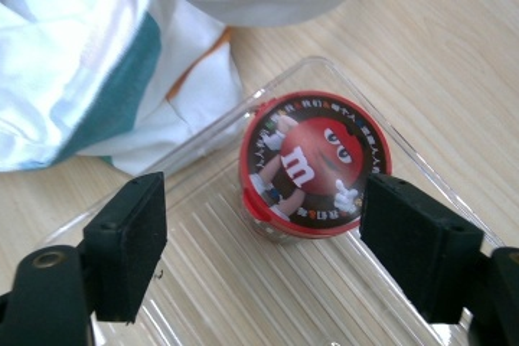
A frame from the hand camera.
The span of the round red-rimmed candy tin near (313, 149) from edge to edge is 5.7 cm.
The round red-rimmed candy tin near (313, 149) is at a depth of 13.1 cm.
